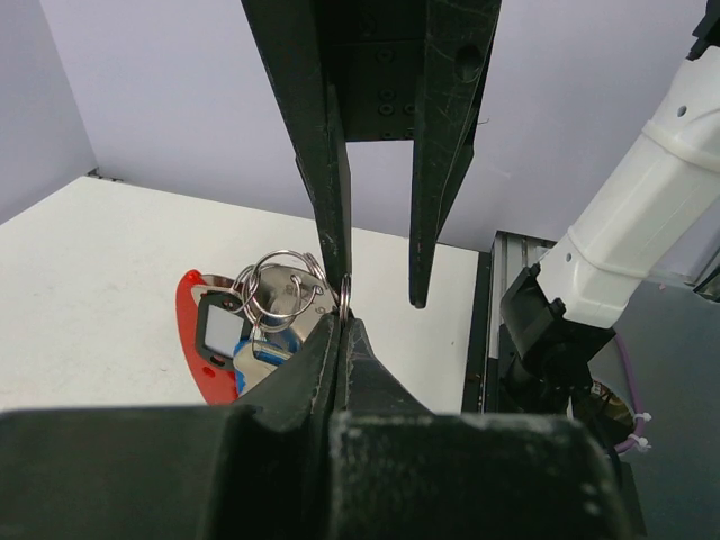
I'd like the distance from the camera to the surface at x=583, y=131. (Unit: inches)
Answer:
22.4 inches.
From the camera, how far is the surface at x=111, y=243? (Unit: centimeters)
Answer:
63.5 centimeters.
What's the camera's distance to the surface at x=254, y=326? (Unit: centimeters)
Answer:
15.7 centimeters.
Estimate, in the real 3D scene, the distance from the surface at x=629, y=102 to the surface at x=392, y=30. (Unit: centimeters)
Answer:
54.1 centimeters.
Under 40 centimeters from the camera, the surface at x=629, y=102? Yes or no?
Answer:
No.
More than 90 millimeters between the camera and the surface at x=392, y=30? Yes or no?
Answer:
Yes.
